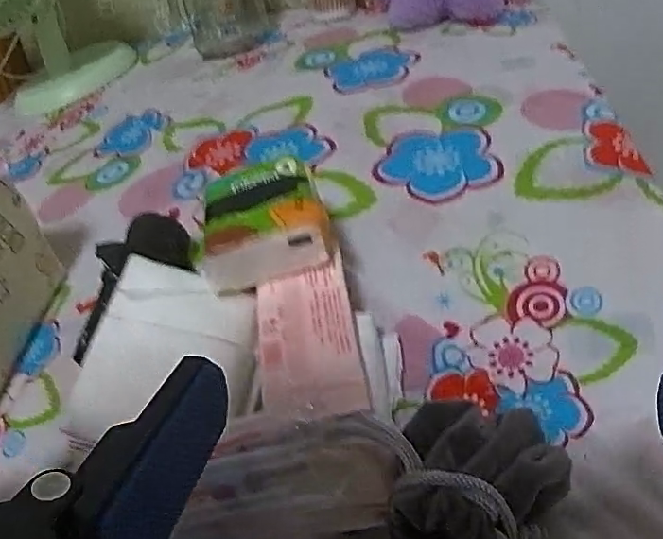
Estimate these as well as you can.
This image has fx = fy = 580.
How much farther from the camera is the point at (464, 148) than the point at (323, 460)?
about 15.7 cm
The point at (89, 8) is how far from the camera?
about 70.5 cm
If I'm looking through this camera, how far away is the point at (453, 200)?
about 31.9 cm
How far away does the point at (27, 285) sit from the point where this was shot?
about 30.8 cm
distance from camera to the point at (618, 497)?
about 17.3 cm
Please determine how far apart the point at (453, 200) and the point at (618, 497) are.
about 19.0 cm
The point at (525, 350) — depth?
about 23.3 cm
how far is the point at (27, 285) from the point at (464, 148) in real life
about 28.1 cm
